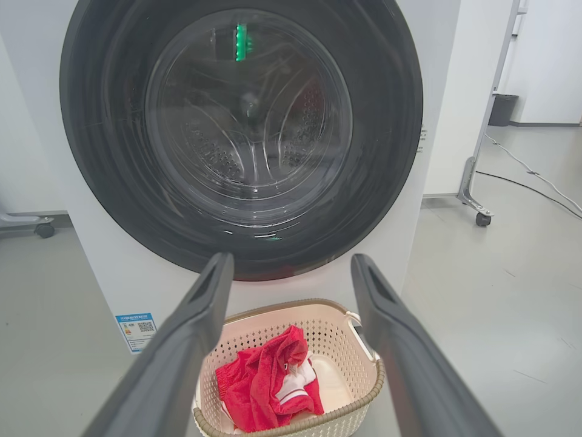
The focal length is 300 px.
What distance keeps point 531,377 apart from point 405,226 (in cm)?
41.2

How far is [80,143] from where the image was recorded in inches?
15.84

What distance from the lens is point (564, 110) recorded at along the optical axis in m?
2.88

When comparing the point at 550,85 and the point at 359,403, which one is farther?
the point at 550,85

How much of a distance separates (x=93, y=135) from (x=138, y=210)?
0.12 m

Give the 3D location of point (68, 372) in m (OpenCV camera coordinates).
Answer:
(-0.459, 0.320, 0.616)

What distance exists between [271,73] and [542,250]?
1.10 meters

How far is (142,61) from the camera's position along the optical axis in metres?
0.39

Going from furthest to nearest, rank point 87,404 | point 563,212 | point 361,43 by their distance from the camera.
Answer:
1. point 563,212
2. point 87,404
3. point 361,43

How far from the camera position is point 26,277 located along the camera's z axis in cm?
89.6

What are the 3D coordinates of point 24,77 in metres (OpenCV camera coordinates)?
(-0.353, -0.186, 0.384)

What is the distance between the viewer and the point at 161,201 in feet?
1.53

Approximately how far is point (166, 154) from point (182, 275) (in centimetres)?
21.9

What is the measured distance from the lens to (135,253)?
0.51 metres

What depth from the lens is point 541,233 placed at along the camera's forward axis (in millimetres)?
1095

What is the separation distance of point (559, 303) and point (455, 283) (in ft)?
0.85

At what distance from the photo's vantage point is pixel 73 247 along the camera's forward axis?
103.6 centimetres

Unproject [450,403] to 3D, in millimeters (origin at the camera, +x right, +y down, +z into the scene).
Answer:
(31, 36, 58)

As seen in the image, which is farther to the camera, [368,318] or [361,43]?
[361,43]

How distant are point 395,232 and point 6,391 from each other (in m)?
0.82

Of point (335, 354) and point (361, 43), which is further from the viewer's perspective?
point (335, 354)

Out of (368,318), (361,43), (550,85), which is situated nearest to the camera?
(368,318)

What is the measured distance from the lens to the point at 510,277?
0.87 meters
